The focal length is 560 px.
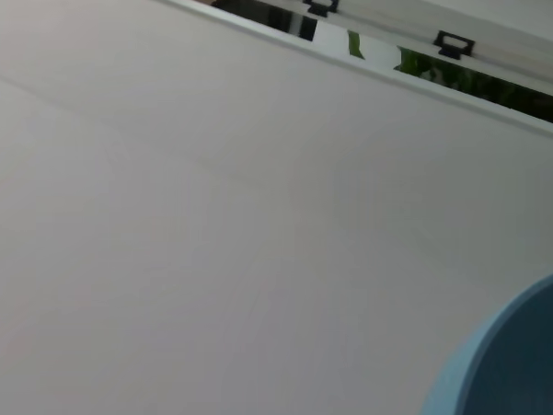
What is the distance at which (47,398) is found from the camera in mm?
459

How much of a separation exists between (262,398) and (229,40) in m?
0.71

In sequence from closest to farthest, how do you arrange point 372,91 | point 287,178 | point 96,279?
point 96,279 → point 287,178 → point 372,91

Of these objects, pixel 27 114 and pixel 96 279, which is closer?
pixel 96 279

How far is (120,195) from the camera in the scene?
640 millimetres

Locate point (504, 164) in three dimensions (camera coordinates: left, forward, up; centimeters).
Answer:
(-35.5, 88.6, 6.7)

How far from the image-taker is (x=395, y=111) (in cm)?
94.4

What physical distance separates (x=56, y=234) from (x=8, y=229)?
4.7cm

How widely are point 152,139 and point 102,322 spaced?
0.30m

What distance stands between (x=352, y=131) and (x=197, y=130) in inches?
9.71

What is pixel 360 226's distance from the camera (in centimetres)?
69.2

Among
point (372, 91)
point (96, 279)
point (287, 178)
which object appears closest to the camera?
point (96, 279)

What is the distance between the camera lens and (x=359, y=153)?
0.82 metres

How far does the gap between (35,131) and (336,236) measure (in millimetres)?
401

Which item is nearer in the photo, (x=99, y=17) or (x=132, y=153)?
(x=132, y=153)

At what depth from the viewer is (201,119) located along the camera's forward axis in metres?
0.80

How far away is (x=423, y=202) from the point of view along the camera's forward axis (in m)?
0.76

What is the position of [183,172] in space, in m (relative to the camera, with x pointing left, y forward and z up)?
(0.116, 0.696, 0.044)

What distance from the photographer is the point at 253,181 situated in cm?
71.2

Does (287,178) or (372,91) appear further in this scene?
(372,91)

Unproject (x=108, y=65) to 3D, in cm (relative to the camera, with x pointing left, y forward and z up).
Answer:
(26.2, 87.8, 22.1)

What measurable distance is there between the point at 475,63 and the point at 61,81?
1315mm

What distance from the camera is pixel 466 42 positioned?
1.71m
